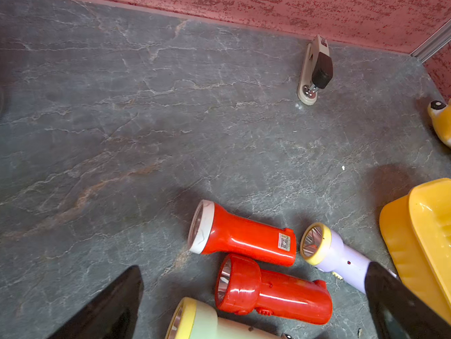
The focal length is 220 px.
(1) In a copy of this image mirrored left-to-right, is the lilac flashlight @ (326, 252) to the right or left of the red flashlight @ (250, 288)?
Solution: left
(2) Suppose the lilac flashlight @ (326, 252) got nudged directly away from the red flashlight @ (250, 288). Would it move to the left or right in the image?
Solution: right
